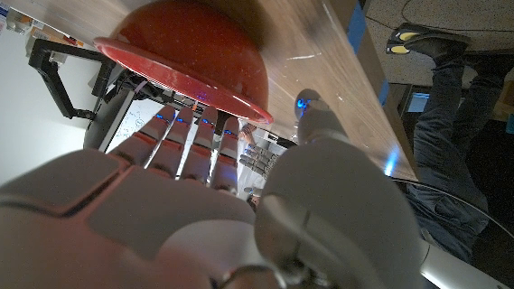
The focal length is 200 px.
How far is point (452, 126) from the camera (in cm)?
114.5
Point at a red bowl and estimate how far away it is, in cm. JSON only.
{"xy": [190, 50], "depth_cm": 12.1}
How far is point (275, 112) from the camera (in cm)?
46.4
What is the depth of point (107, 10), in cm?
24.4
